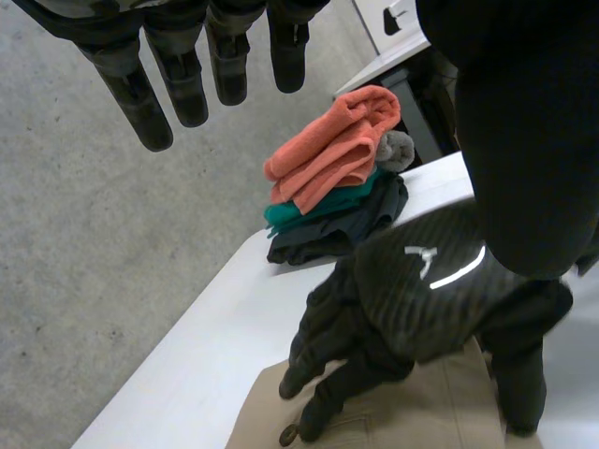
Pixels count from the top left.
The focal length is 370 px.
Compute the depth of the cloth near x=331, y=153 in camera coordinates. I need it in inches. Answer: 21.5 inches
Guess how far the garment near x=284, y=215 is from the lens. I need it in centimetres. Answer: 64.9 centimetres
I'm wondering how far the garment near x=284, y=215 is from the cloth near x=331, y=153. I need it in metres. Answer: 0.156 metres
